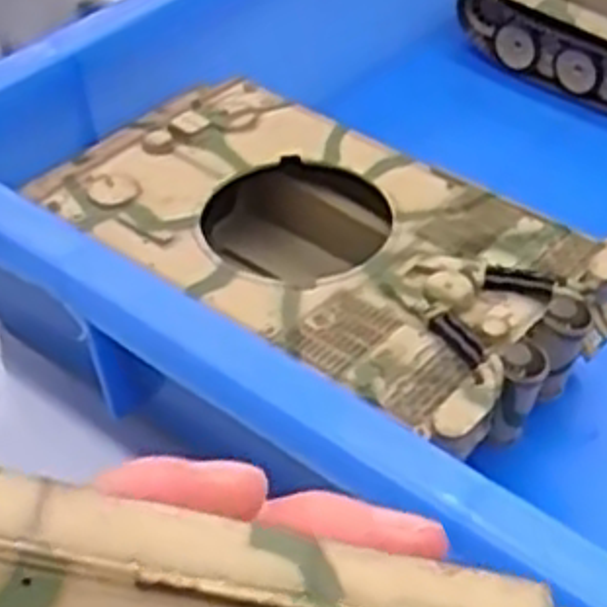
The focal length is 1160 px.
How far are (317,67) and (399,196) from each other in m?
0.143

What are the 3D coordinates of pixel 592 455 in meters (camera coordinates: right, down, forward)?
(0.085, 0.045, 0.336)

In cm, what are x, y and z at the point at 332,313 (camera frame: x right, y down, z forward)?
(0.8, 0.3, 30.9)

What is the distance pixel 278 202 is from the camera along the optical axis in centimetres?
40.1

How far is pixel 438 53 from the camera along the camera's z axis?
0.515 m

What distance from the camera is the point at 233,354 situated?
274mm

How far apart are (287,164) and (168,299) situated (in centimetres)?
9.3

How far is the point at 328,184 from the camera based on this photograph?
1.200ft

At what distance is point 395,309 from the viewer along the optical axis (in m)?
0.309

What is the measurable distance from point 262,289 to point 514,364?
0.072 meters

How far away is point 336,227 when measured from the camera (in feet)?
1.320

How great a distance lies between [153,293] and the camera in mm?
291

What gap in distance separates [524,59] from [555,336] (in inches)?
8.65

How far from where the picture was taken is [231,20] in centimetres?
42.8

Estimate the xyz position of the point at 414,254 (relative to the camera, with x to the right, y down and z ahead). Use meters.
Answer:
(0.031, -0.014, 0.326)

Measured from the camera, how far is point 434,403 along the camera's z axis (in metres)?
0.282
